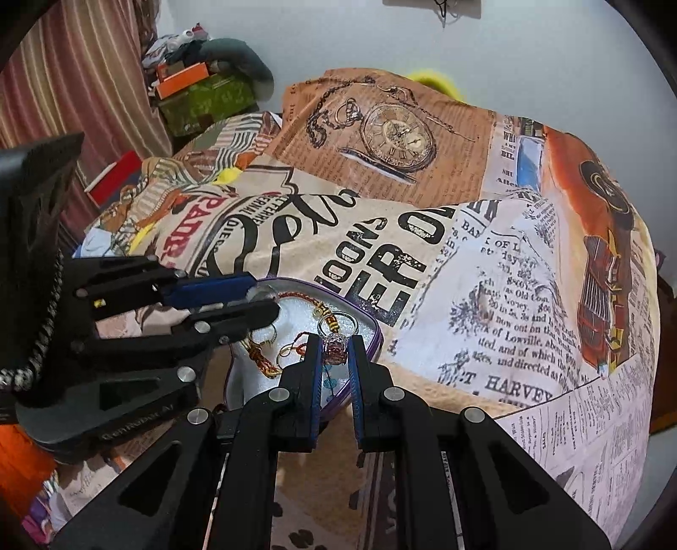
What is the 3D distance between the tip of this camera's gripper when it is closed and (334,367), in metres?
0.021

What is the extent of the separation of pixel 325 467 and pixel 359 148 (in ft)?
1.272

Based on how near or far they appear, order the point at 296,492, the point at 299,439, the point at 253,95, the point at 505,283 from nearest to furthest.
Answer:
the point at 299,439, the point at 296,492, the point at 505,283, the point at 253,95

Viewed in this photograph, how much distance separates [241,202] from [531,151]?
538 mm

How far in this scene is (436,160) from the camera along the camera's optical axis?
364 millimetres

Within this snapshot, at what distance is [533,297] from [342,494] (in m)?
0.190

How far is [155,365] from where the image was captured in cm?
8.6

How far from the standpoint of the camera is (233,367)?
146mm

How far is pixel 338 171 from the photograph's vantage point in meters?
0.359

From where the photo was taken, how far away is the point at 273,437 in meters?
0.064

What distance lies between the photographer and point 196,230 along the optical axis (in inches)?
8.90

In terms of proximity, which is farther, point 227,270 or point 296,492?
point 227,270

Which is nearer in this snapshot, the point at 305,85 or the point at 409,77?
the point at 305,85

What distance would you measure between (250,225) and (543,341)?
258 millimetres

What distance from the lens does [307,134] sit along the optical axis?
14.77 inches

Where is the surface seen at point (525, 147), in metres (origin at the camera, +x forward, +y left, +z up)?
(0.369, -0.398, 0.272)

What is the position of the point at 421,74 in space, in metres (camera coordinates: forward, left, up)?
(0.843, -0.408, 0.916)

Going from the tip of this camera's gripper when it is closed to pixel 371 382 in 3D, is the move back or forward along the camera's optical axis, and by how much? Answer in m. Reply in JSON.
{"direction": "back", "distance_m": 0.044}

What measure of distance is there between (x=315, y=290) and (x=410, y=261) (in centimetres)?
8.0

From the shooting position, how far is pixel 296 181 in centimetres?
37.8

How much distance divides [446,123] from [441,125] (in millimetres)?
18

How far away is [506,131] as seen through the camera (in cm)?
40.2

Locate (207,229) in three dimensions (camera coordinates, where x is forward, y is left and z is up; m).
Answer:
(0.227, 0.116, 0.048)

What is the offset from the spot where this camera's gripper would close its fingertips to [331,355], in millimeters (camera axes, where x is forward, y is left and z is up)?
(18, 0, -7)

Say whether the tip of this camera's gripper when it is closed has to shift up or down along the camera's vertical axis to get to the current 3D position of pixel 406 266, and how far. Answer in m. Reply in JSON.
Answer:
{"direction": "up", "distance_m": 0.047}

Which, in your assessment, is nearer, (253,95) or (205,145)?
(205,145)

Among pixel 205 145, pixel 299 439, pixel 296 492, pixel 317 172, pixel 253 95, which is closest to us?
pixel 299 439
